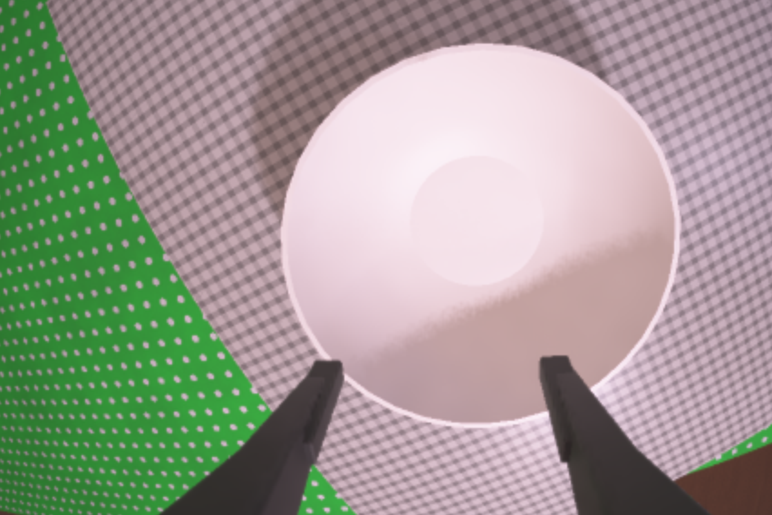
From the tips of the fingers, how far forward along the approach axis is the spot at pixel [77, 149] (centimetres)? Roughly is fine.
16 centimetres.
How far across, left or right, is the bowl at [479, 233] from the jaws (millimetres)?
19 millimetres to the right.
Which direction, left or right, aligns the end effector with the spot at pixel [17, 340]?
Left.
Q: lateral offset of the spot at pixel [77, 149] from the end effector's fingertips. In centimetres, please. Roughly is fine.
25 centimetres to the left.
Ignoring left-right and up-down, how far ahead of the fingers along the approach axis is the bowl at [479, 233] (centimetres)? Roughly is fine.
16 centimetres.
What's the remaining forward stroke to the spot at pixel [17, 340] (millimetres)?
156 millimetres.
